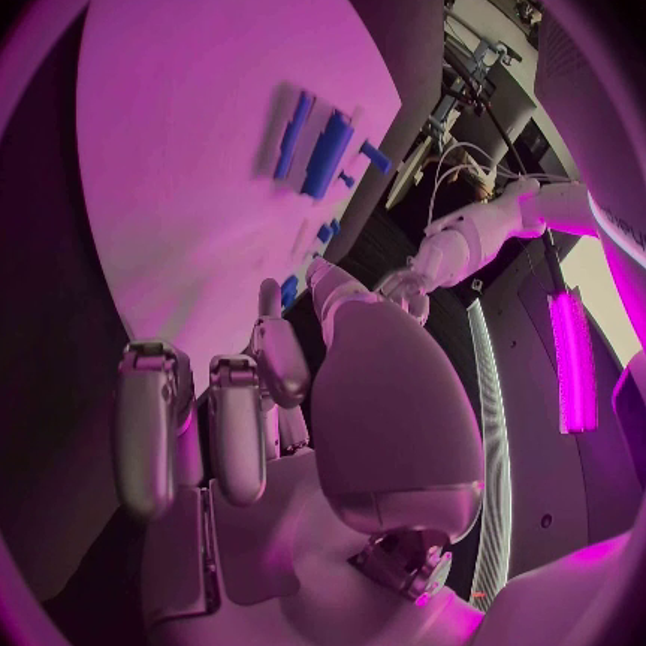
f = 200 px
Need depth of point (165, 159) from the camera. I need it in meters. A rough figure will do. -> Its depth is about 0.06 meters.
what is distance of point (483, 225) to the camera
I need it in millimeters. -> It's 317 millimeters away.
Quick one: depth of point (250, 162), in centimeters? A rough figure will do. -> Maybe 12 centimeters.
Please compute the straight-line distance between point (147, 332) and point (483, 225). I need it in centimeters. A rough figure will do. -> Estimated: 52 centimeters.
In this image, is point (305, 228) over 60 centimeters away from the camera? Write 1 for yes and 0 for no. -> 0
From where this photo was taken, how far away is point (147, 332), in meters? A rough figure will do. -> Depth: 0.11 meters.
